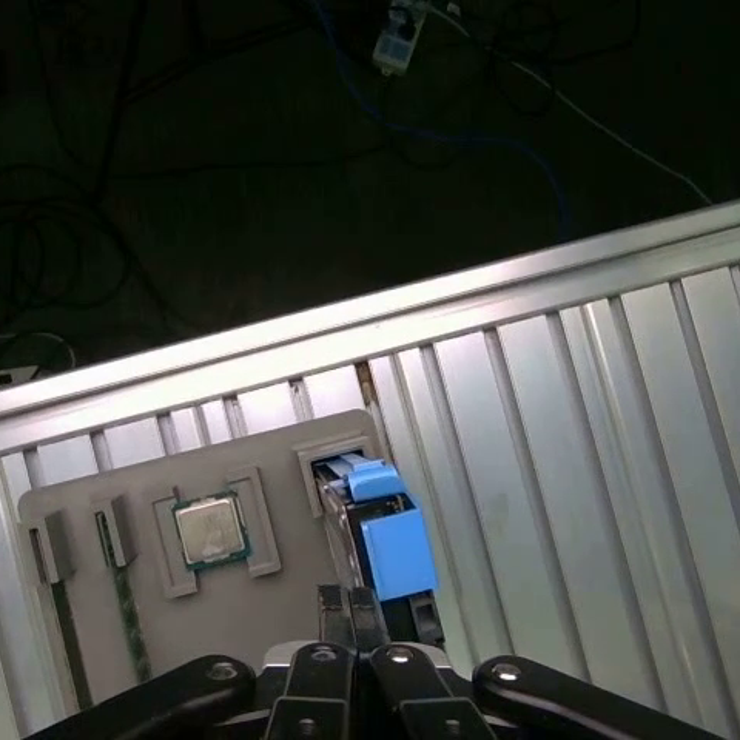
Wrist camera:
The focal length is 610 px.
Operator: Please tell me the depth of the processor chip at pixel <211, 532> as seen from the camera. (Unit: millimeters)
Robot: ~332 mm.
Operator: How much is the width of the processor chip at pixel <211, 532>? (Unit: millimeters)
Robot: ~35 mm.
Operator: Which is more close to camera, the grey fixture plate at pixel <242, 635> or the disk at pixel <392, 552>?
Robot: The disk.
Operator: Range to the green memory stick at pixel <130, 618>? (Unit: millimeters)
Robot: ~325 mm.
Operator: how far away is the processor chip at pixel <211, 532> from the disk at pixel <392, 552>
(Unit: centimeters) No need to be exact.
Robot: ~16 cm.
